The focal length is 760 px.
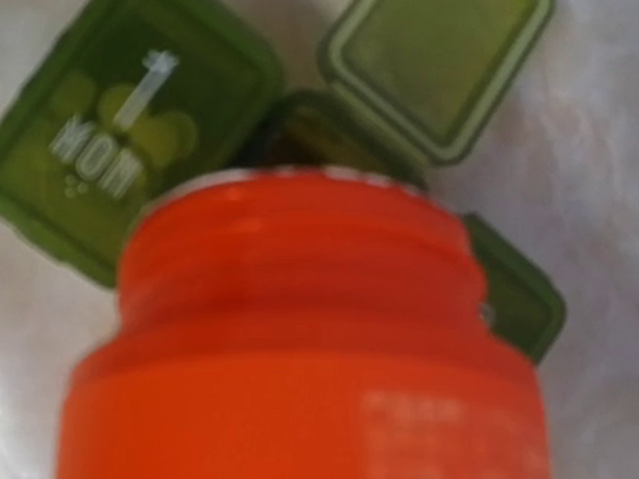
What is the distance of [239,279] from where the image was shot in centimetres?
7.1

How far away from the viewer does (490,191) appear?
14.0 cm

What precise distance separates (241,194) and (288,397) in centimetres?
2.2

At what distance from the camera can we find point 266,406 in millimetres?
61

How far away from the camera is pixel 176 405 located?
2.46 inches

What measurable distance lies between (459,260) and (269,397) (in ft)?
0.097

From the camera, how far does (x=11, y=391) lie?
12.3 centimetres

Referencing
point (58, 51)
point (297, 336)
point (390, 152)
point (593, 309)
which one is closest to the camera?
point (297, 336)

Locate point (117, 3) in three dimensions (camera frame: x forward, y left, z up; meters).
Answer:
(0.097, 0.027, 0.031)

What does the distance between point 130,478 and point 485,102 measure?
3.33 inches

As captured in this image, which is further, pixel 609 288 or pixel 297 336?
pixel 609 288

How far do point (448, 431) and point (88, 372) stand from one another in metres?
0.035

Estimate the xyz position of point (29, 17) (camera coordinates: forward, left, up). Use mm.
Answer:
(116, 46, 36)

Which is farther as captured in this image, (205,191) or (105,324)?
(105,324)

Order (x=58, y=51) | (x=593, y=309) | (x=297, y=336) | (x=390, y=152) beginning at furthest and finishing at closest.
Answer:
(x=593, y=309) → (x=390, y=152) → (x=58, y=51) → (x=297, y=336)

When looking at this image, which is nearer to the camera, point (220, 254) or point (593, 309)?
point (220, 254)

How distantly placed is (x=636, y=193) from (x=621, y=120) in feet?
0.050

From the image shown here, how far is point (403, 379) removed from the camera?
0.065 m

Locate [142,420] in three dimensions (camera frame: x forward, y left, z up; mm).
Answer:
(64, 15, -16)

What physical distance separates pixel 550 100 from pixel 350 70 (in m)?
0.047

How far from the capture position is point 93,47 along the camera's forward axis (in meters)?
0.097

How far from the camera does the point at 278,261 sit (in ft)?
0.234

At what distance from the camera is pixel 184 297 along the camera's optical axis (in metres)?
0.073
